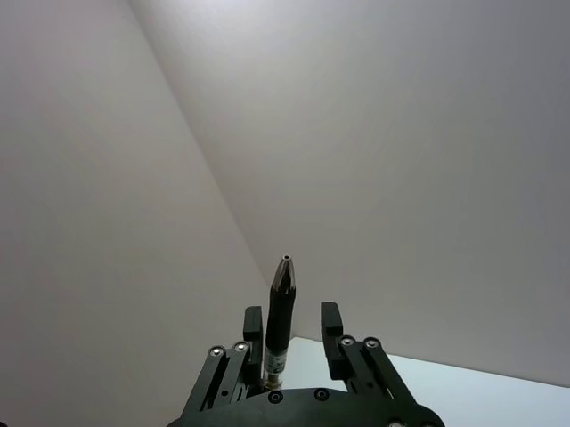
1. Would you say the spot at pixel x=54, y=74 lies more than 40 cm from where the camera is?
yes
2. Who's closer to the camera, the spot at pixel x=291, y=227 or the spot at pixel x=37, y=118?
spot at pixel x=37, y=118
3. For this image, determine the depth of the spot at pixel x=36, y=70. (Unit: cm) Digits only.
59.9
